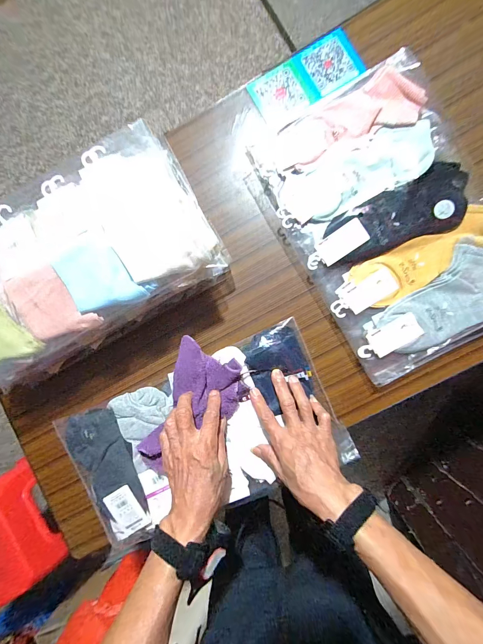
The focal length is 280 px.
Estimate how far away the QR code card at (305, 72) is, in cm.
46.1
